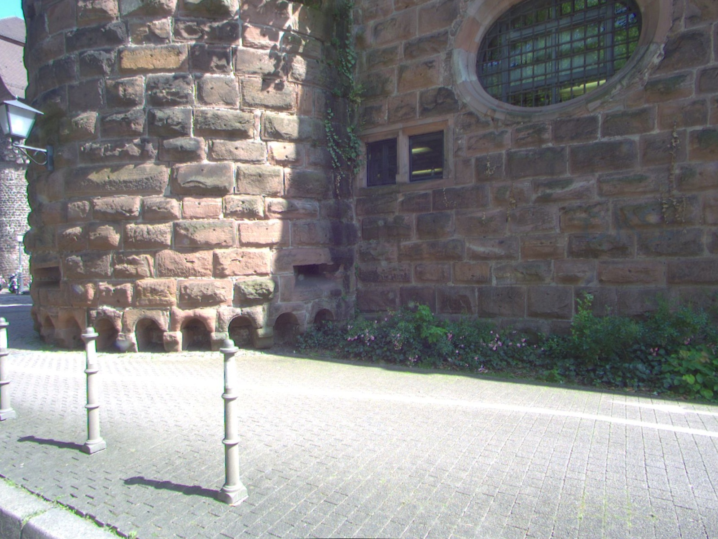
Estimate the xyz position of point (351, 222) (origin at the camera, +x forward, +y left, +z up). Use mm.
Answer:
(8020, 140, 827)

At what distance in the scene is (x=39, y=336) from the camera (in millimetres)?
8376

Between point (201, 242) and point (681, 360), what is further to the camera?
point (201, 242)

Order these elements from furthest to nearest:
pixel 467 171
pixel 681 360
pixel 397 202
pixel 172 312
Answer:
pixel 397 202, pixel 467 171, pixel 172 312, pixel 681 360

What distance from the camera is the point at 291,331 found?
7.58 meters

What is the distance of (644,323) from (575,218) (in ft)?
5.31

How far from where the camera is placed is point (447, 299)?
7285mm

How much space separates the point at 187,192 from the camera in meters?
6.66

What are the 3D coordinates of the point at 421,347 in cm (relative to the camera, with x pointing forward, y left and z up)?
(633, -89, -107)

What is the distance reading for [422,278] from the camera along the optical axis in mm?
7516

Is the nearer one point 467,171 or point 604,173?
point 604,173

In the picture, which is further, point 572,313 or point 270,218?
point 270,218

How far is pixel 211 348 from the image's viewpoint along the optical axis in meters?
6.89

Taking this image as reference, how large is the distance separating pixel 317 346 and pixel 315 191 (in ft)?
8.18

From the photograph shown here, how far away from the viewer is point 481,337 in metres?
6.73

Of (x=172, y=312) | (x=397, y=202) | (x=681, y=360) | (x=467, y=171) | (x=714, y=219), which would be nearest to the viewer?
(x=681, y=360)

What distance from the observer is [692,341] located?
5.08 m

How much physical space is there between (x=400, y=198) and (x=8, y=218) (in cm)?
3902

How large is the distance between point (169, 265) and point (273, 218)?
1.74 metres

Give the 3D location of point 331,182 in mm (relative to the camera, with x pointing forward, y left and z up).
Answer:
(7660, 480, 1455)

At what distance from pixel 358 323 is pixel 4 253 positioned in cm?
3895

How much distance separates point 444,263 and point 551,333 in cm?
189

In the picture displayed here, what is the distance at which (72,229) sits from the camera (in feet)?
22.6
